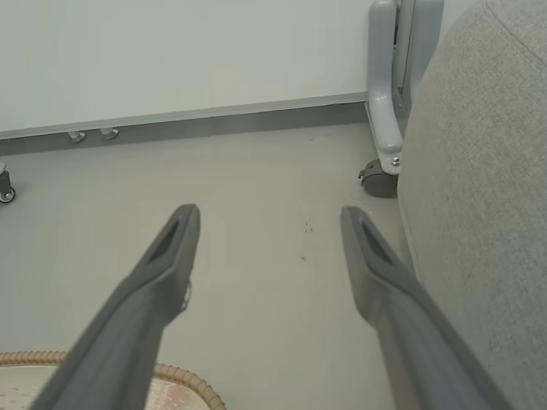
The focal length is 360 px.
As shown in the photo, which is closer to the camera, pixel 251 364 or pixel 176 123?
pixel 251 364

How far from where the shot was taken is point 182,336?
46.6 cm

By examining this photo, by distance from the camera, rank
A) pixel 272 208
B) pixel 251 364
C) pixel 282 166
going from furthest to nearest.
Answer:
pixel 282 166
pixel 272 208
pixel 251 364

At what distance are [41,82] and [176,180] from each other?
329 millimetres

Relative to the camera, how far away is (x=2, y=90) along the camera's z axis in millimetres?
667

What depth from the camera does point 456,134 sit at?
0.819ft

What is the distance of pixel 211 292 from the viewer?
1.649 ft

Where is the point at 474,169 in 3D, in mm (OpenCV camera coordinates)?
(123, -22, 222)

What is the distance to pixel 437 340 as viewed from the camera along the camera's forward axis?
0.230 feet

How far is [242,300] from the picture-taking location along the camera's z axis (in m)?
0.49

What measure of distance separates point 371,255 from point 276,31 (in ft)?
1.85

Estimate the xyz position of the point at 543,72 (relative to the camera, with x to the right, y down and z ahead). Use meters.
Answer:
(0.149, -0.073, 0.196)

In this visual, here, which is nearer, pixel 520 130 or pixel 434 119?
pixel 520 130

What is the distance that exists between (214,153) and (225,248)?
23.5 cm

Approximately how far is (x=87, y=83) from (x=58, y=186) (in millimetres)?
225

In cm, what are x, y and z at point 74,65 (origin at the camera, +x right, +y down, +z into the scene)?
(-36.9, -25.8, 62.3)

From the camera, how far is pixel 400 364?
7.0 centimetres

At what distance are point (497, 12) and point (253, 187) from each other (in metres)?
0.44

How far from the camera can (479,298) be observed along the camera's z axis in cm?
21.0

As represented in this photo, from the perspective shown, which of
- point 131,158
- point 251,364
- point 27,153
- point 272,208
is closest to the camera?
point 251,364

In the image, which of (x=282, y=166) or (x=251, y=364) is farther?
(x=282, y=166)

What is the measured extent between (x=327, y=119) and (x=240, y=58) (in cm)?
22.3

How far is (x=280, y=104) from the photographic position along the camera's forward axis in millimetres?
668
